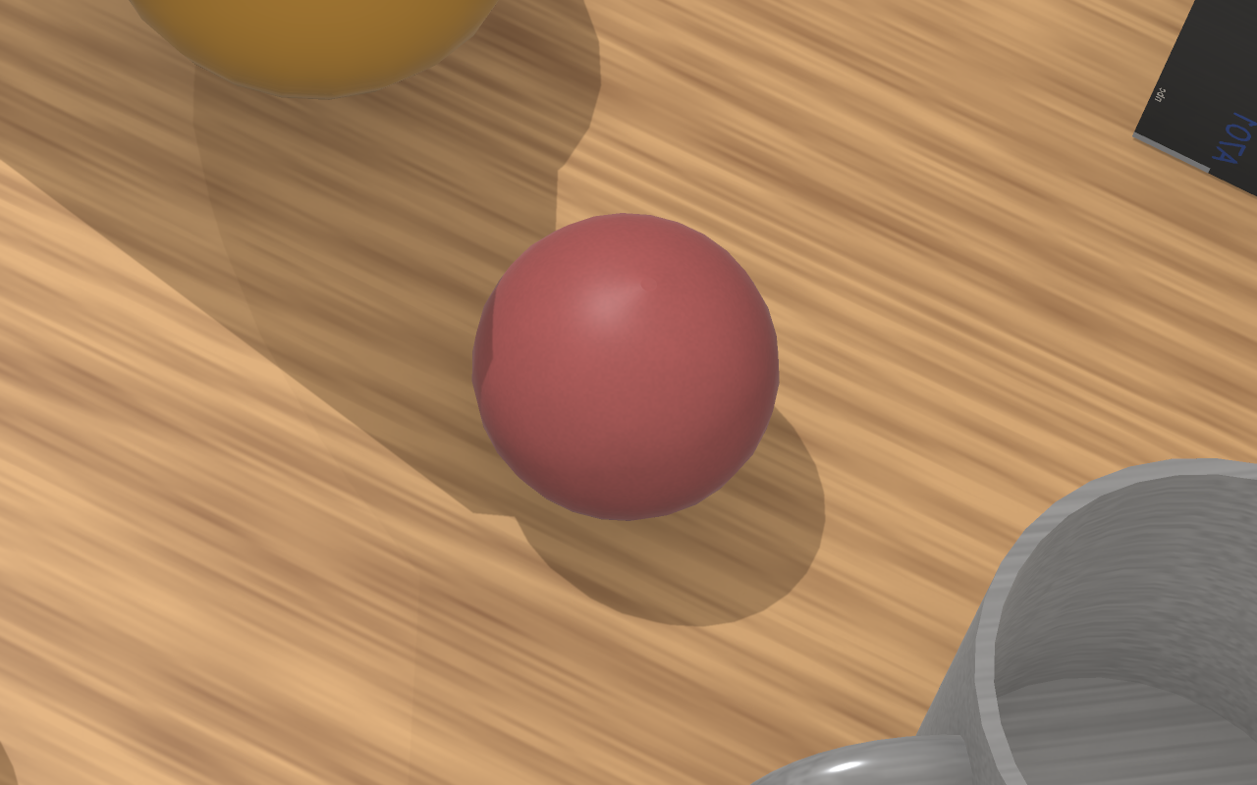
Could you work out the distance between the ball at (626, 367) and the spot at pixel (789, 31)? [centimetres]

I get 12.7 cm.

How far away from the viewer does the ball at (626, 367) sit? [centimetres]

Estimated at 59.9 cm.

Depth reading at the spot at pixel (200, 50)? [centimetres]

I'd say 64.5 cm.

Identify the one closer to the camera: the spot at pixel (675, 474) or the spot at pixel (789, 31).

That's the spot at pixel (675, 474).

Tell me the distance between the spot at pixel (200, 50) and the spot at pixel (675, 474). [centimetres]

Somewhere around 11.9 cm.

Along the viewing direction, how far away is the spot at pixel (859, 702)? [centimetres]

Maybe 62.9 cm.

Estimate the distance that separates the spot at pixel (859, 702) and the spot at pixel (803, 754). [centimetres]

Looks like 1.5 cm.

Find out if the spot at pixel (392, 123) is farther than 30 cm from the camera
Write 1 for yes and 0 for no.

1

